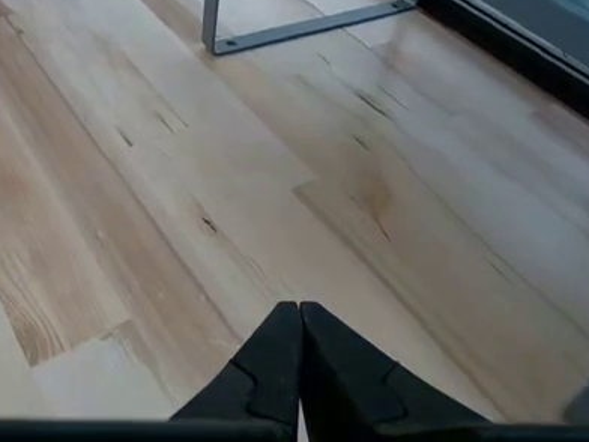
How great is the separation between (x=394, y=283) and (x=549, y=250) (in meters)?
0.101

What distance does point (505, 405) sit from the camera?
0.216 m

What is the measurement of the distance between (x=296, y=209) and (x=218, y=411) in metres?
0.211

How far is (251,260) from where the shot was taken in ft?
0.785

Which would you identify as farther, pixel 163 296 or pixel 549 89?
pixel 549 89

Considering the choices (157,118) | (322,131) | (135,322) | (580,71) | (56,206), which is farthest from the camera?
(580,71)

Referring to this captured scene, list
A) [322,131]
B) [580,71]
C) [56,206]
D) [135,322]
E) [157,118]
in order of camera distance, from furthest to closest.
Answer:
[580,71] > [322,131] > [157,118] > [56,206] > [135,322]

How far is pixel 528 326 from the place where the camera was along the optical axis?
0.246 m

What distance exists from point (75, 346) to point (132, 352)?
0.077 feet

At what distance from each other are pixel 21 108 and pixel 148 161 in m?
0.086

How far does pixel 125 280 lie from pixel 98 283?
1.2 centimetres

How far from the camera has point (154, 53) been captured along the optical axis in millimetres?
339

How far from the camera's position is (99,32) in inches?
13.53

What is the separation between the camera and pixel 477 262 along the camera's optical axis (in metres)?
0.268

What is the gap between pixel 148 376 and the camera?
0.627ft

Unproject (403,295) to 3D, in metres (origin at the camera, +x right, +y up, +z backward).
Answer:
(0.053, -0.037, -0.244)

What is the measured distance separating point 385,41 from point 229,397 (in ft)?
1.295

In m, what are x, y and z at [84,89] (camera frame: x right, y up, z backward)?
(-0.132, 0.083, -0.300)

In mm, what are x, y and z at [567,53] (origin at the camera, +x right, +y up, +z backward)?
(85, 52, -162)

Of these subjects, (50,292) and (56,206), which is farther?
(56,206)

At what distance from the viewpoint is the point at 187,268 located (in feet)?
0.749

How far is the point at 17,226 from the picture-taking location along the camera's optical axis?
22.5 cm

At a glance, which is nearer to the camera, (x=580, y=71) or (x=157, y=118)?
(x=157, y=118)
